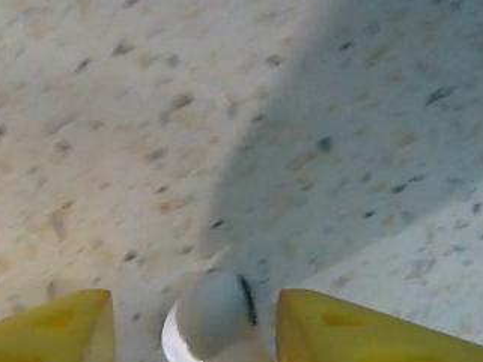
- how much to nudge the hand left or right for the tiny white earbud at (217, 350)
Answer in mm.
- 3 mm right
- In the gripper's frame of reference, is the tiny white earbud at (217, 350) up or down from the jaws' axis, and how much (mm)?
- 5 mm down
